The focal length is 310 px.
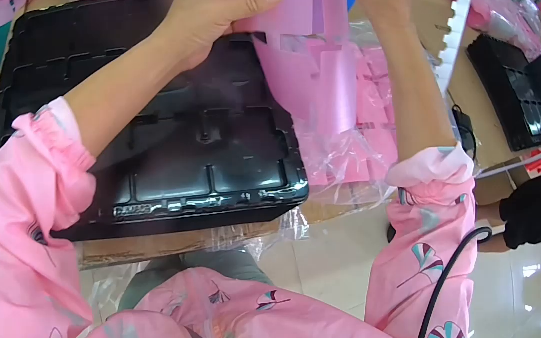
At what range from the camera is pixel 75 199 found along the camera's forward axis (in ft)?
0.674

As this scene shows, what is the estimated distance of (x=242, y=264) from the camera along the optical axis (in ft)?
1.965

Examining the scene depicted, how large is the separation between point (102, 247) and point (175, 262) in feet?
0.776

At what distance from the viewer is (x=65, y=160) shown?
187mm

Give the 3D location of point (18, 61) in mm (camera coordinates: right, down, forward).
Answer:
(-327, -158, 290)

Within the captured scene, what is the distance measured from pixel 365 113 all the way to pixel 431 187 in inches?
10.81

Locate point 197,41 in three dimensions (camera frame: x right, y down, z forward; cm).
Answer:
(-5.3, -10.2, 22.4)

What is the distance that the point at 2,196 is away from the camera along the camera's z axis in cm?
15.6

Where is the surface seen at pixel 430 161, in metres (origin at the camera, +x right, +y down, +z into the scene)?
(0.139, -0.008, 0.237)

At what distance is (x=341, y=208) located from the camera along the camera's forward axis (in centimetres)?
49.2

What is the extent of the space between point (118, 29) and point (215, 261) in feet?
1.499

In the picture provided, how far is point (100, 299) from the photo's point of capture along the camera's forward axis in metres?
0.950

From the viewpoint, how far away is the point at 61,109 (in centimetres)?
18.6

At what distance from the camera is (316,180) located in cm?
38.5

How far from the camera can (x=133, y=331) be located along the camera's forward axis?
22.3cm
